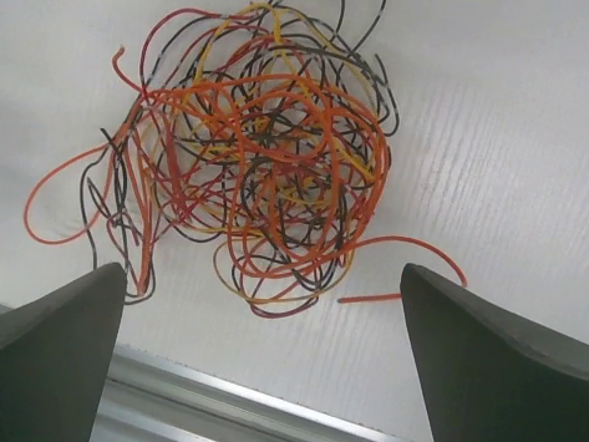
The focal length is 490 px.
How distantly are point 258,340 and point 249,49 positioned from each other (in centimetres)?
16.4

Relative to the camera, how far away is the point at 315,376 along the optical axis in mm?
283

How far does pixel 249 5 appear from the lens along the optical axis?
0.251 metres

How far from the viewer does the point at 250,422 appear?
293mm

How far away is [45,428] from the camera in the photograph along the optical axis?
0.310 ft

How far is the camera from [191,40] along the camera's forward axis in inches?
10.11

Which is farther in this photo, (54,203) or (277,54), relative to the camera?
(54,203)

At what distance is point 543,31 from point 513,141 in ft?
0.174

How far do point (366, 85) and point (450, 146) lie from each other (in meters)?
0.053

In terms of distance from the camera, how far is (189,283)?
0.919ft

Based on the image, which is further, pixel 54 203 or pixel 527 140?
pixel 54 203

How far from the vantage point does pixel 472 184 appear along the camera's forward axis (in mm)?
254

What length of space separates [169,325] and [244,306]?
0.158ft

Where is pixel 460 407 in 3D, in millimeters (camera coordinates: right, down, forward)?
(37, 41, 108)

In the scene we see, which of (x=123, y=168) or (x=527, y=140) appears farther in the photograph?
(x=123, y=168)

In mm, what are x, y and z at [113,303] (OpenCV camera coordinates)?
(-53, 24, 137)

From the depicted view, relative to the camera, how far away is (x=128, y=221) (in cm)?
27.6
